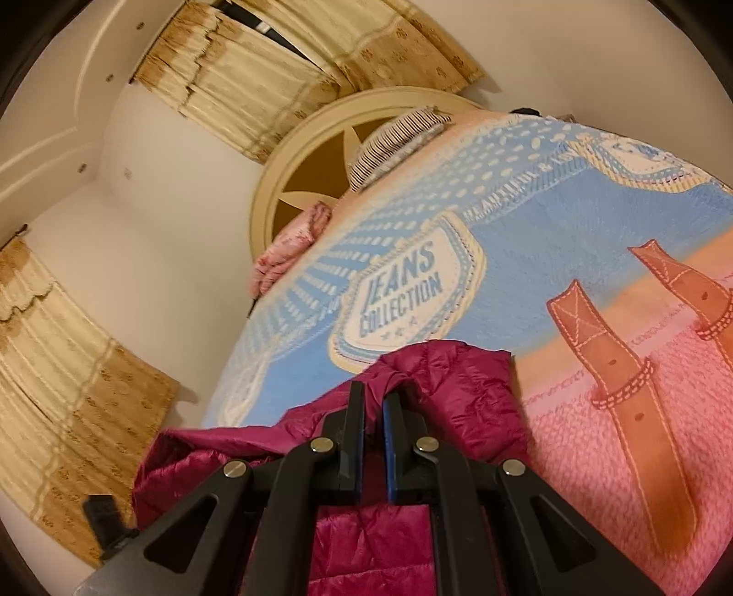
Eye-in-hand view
Query: Where along the depth axis is the surface at <557, 246>, counting from the camera?
Result: roughly 0.27 m
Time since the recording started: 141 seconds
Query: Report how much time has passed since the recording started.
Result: 141 seconds have passed since the recording started.
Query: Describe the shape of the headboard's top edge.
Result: The headboard's top edge is a rounded arch.
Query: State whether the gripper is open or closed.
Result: Nearly closed, pinching fabric
Query: How far away from the viewer does the surface at <577, 403> sit?
Result: roughly 0.17 m
Query: What's the range from the camera to the surface at <183, 182>?
Result: roughly 1.57 m
Query: checking depth order, the jacket at pixel <458, 381> or the headboard at pixel <311, 151> nearer the camera?
Result: the jacket
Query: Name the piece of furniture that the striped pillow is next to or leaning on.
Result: The headboard
